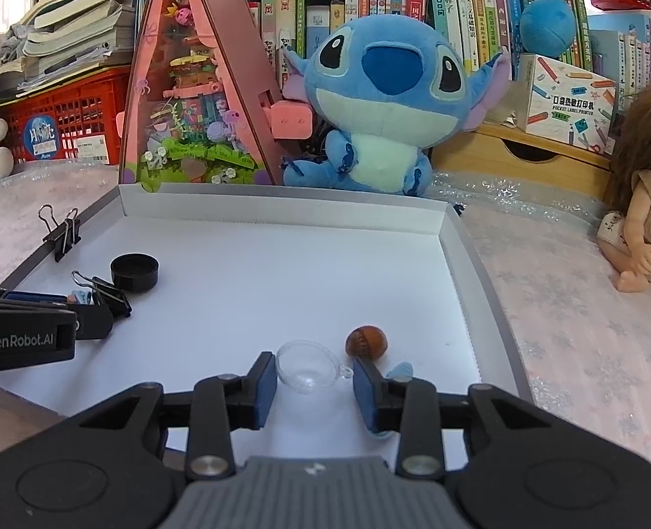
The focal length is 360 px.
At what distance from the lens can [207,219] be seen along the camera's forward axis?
306 mm

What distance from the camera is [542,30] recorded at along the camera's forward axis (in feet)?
0.95

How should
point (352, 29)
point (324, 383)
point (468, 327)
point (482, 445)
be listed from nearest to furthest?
point (482, 445)
point (324, 383)
point (468, 327)
point (352, 29)

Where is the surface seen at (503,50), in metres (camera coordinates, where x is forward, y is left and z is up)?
(0.357, -0.224, 0.268)

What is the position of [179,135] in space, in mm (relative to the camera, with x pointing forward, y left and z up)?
(328, 145, 131)

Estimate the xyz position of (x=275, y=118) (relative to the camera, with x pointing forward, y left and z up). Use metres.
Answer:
(0.324, 0.047, 0.139)

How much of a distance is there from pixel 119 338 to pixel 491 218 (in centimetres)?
34.3

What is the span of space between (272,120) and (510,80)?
286 millimetres

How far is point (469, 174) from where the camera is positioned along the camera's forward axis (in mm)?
374

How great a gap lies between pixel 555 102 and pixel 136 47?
44.3 centimetres

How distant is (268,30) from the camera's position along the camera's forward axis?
36.8 centimetres

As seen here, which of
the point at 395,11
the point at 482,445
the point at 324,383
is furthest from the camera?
the point at 395,11

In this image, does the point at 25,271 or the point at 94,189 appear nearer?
the point at 25,271

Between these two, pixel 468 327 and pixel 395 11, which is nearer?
pixel 468 327

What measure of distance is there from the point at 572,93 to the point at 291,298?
0.39 m

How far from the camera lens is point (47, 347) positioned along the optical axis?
0.338ft

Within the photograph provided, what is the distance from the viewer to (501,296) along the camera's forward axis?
24.3 centimetres

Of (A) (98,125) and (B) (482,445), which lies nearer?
(B) (482,445)

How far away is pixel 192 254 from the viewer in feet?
0.86

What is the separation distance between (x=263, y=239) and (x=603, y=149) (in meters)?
0.42

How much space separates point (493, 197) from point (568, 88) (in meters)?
0.17

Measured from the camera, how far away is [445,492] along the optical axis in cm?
4.7

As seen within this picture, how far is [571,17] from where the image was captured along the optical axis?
0.881 ft
